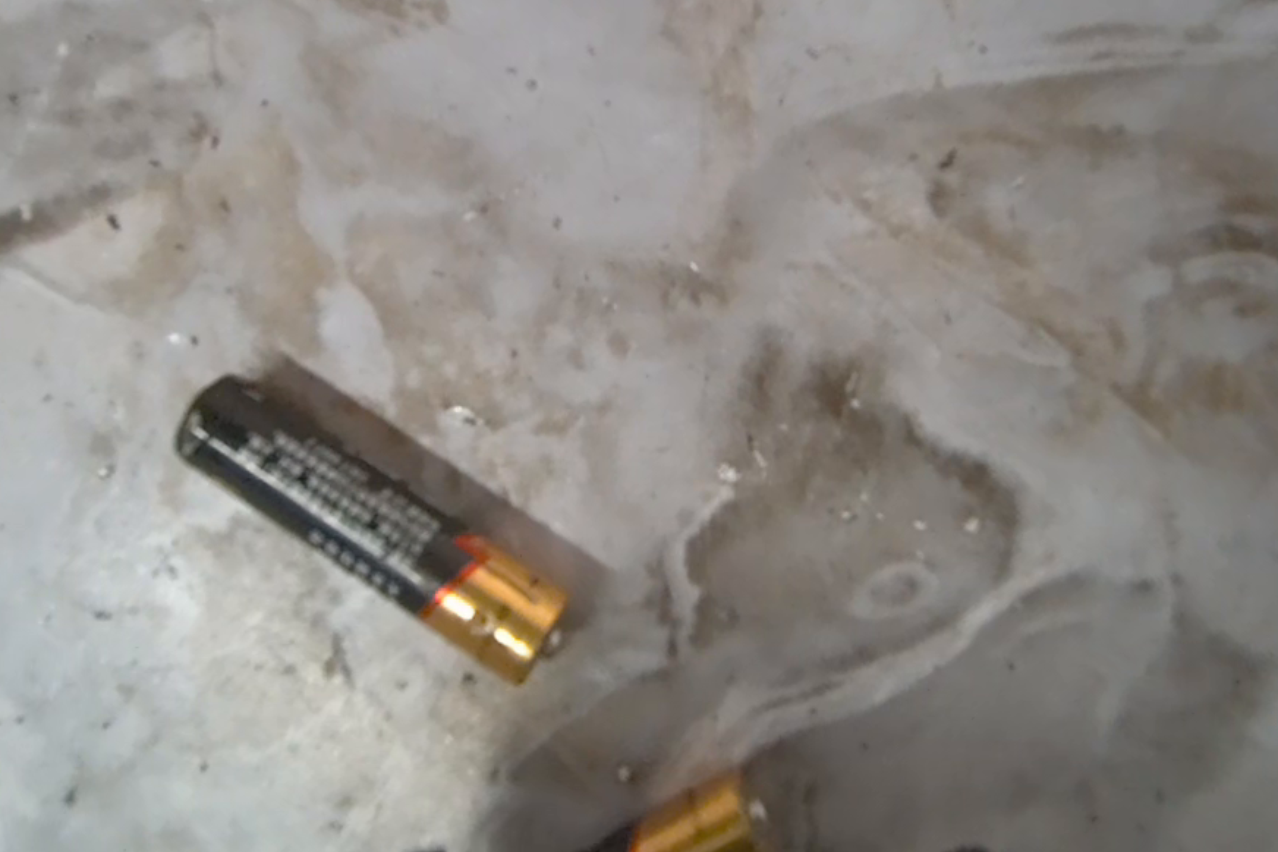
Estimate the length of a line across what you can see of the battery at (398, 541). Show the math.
Real size ≈ 4.3 cm
Edges: (194, 402), (551, 645)
Size in the image = √((551 − 194)² + (645 − 402)²) = 432 px
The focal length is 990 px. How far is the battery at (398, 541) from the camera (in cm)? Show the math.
Distance from the camera = focal length × real size ÷ size in the image = 990 × 4.3 ÷ 432 = 9.9 cm
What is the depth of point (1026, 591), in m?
0.106
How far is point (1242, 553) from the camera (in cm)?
10.5
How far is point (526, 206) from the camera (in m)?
0.110
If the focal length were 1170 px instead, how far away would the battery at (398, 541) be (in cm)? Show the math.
Distance from the camera = focal length × real size ÷ size in the image = 1170 × 4.3 ÷ 432 = 11.6 cm
